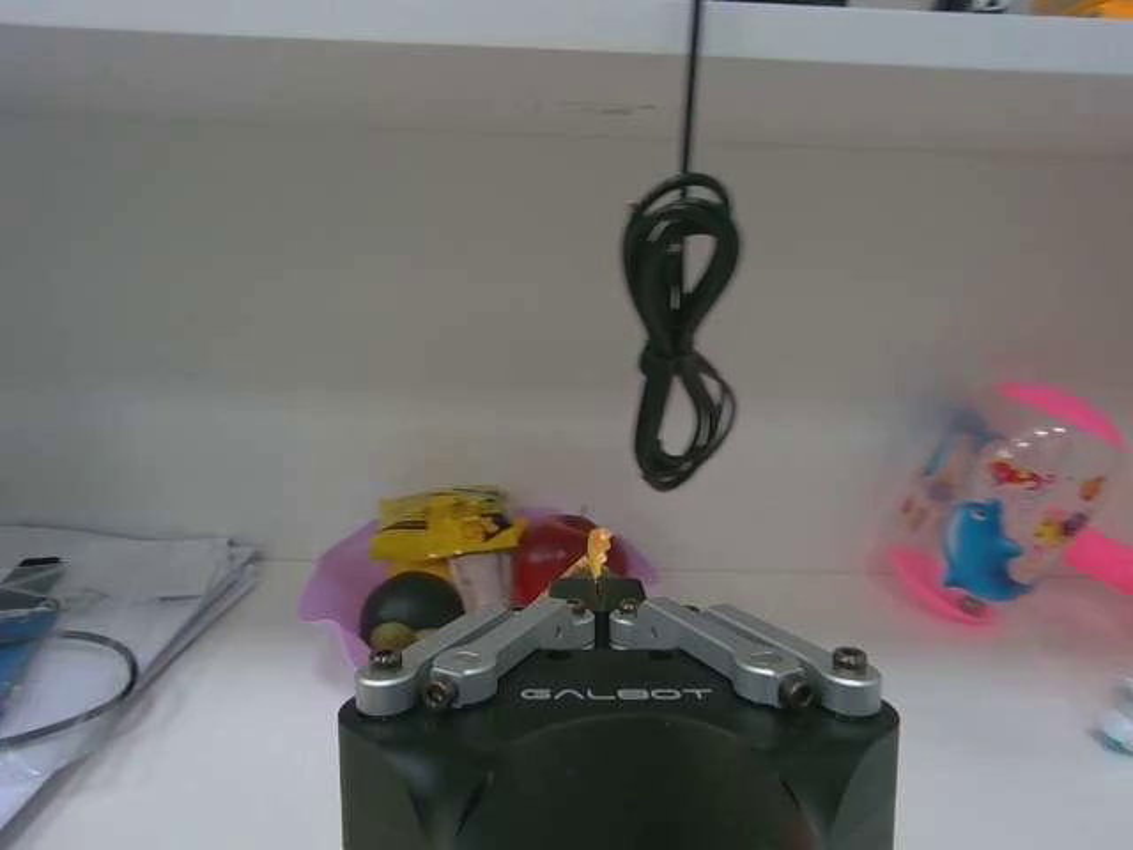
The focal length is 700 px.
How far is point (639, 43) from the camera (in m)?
0.241
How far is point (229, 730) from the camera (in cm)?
37.0
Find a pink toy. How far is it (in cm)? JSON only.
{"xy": [1009, 491], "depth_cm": 45.0}
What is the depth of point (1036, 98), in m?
0.290
